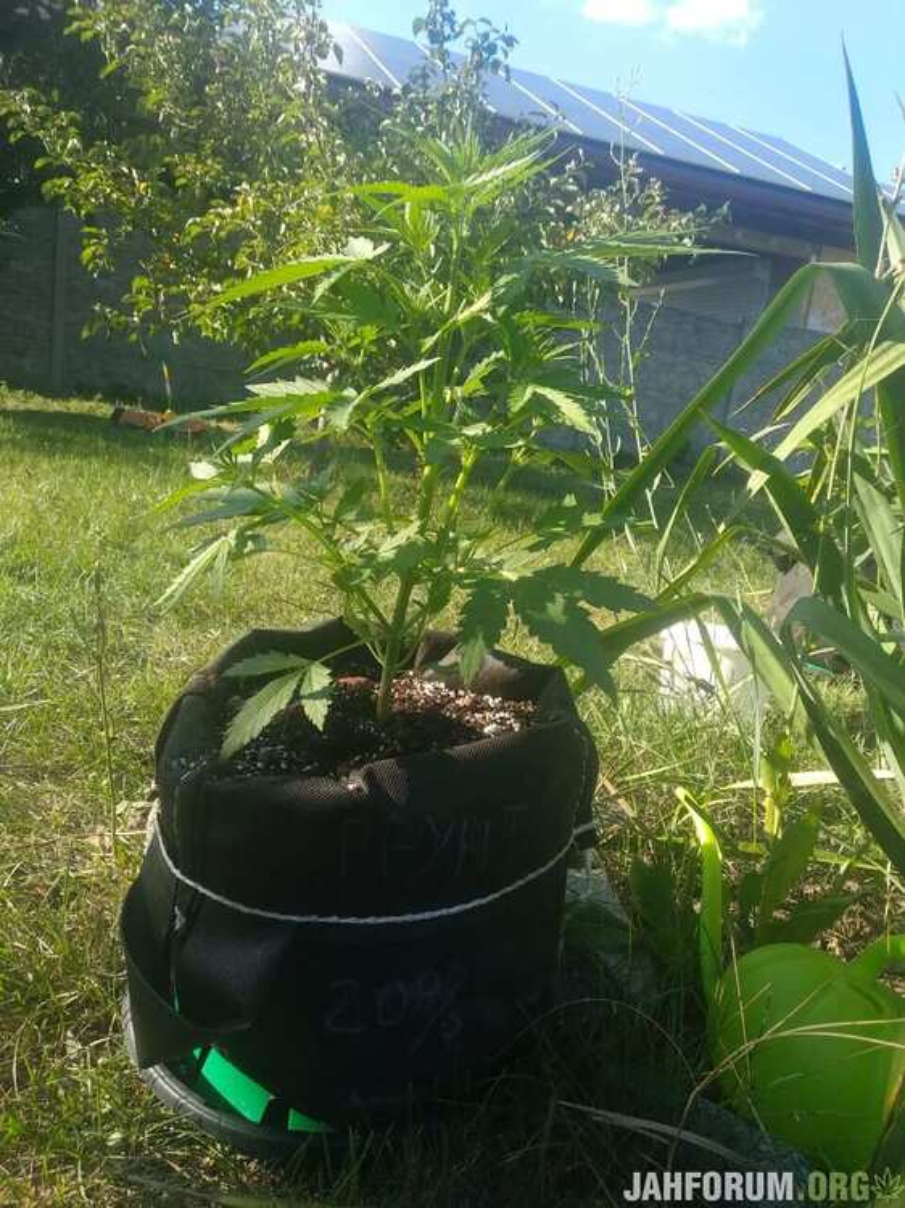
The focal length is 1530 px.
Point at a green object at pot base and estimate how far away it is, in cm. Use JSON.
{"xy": [248, 1092], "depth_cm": 102.6}
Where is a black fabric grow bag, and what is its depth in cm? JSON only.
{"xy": [358, 897], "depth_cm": 97.1}
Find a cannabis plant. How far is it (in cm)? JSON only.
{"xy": [432, 408], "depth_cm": 103.4}
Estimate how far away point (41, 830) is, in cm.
133.8
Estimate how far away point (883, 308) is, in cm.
98.9
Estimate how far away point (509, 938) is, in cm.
102.7
